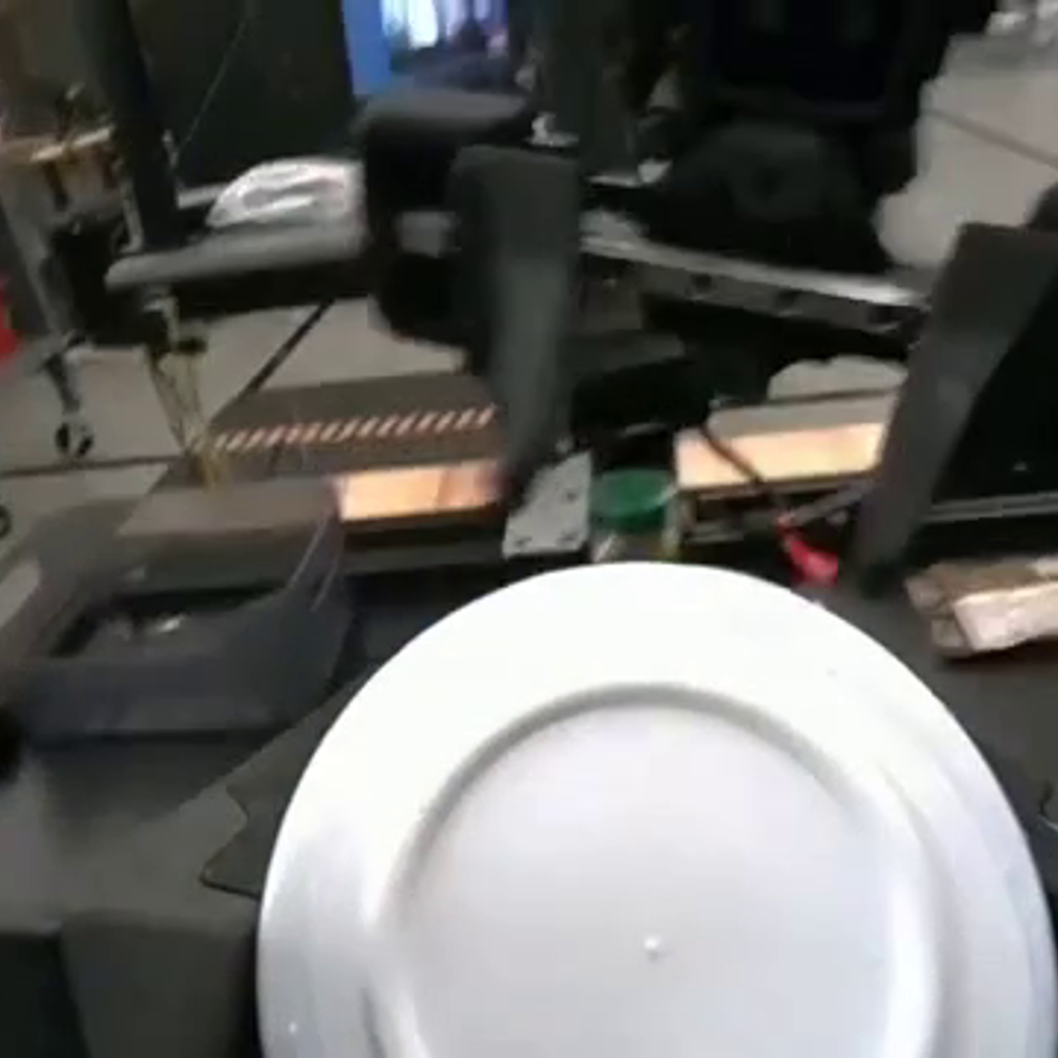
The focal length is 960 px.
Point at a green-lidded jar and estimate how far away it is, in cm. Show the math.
Position in the image: (636, 495)
Edge pixels: (592, 515), (677, 515)
Size in pixels = 677 - 592 = 85 px
Real size: about 4.0 cm
Depth = focal length * real size / size in pixels = 960 * 4.0 / 85 = 45.2 cm
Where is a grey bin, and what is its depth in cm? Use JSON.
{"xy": [224, 553], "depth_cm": 62.6}
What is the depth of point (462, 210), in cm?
20.5
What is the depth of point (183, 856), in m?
0.06
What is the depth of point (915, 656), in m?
0.48
